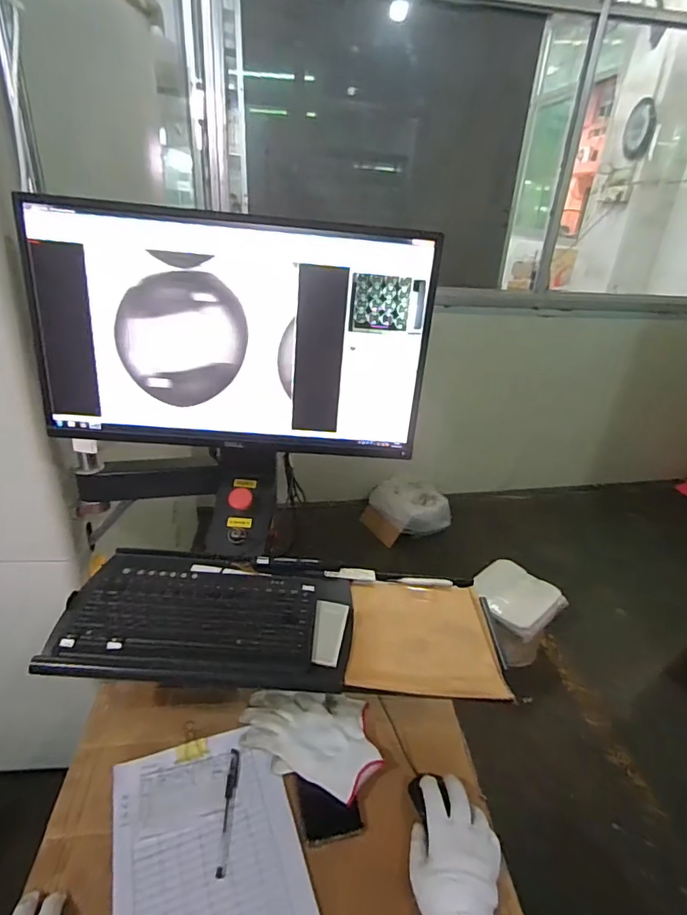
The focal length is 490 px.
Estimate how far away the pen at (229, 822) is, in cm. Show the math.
Opposite edges: (236, 749), (220, 880)
True size parallel to the image plane: about 17.2 cm
Size in the image = sqrt((236 - 220)^2 + (880 - 749)^2) = 132 px
Distance from the camera = focal length * true size / size in the image = 490 * 17.2 / 132 = 63.8 cm
